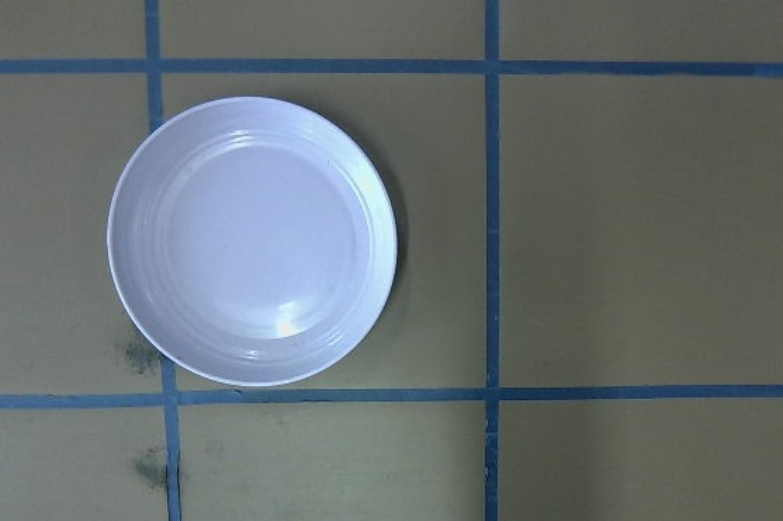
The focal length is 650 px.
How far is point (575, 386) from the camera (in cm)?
49.2
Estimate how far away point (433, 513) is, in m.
0.499
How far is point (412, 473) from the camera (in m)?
0.495
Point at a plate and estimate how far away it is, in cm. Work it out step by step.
Position in the image: (250, 232)
Edges: (107, 241), (395, 241)
Size in the image = 395 - 107 = 288 px
Physical size ≈ 19.8 cm
Depth = focal length · physical size / size in the image = 650 · 19.8 / 288 = 44.7 cm
